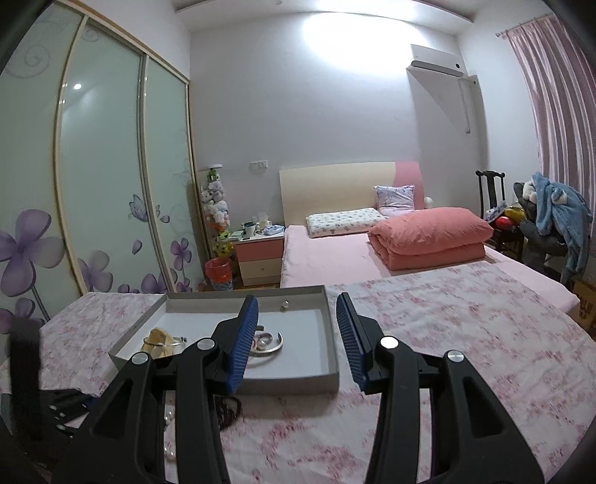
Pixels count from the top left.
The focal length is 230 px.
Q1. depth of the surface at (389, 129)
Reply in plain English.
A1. The surface at (389, 129) lies at roughly 2.07 m from the camera.

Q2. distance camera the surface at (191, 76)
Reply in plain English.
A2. The distance from the camera to the surface at (191, 76) comes out to 1.90 m.

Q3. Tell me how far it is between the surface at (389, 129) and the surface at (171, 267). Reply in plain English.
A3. The straight-line distance between the surface at (389, 129) and the surface at (171, 267) is 2.45 m.

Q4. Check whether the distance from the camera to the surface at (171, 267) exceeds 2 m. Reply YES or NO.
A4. NO

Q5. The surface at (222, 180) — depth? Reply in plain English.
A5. The range from the camera to the surface at (222, 180) is 2.22 m.

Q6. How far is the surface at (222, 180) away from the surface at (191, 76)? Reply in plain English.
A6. The actual distance between the surface at (222, 180) and the surface at (191, 76) is close to 1.36 m.

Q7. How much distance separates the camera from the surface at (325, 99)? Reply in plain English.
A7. The surface at (325, 99) has a depth from the camera of 2.01 m.

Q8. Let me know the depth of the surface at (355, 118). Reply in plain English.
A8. The range from the camera to the surface at (355, 118) is 2.06 m.

